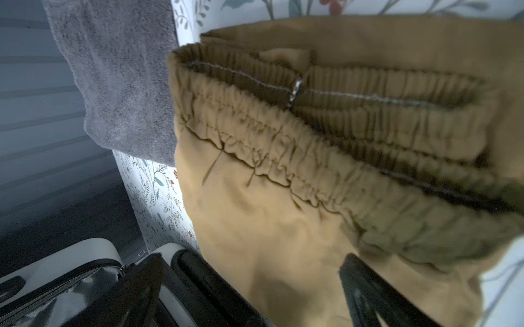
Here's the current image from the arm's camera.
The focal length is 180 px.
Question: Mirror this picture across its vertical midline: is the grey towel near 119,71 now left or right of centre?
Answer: right

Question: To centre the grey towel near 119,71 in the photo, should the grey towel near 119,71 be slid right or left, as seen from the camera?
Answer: right

